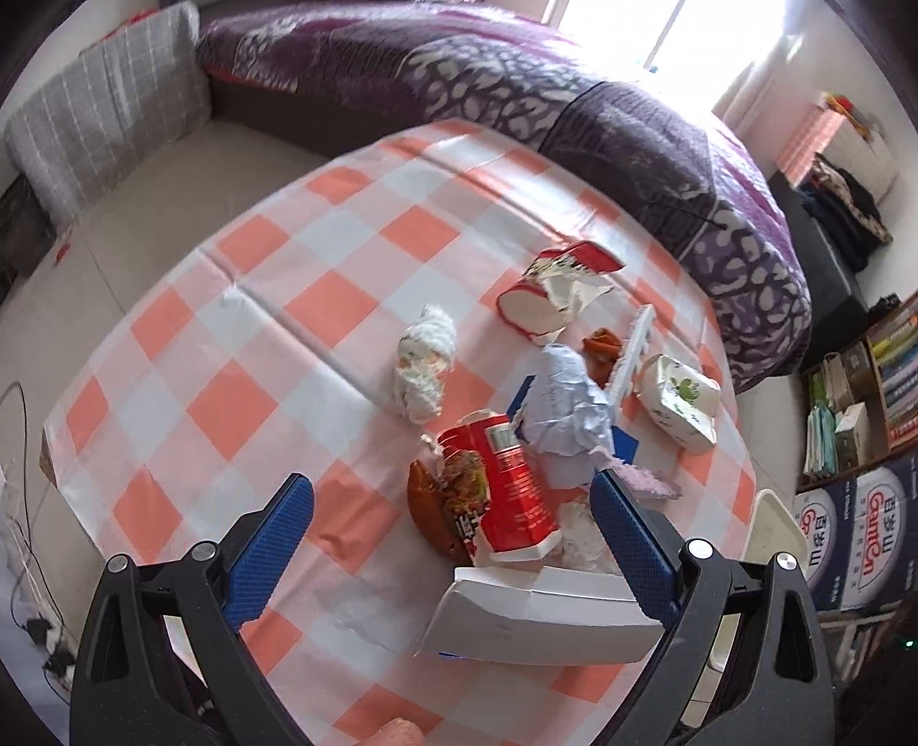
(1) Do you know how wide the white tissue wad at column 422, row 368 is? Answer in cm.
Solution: Approximately 3.6 cm.
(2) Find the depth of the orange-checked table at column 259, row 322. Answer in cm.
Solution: Approximately 24.3 cm.
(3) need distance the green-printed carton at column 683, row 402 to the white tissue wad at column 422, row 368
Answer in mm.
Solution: Approximately 227 mm.
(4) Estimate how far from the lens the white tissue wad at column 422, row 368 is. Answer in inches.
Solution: Approximately 9.0 in.
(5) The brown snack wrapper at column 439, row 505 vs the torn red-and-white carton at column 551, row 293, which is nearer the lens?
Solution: The brown snack wrapper.
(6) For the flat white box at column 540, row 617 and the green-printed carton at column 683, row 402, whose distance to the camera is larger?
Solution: The green-printed carton.
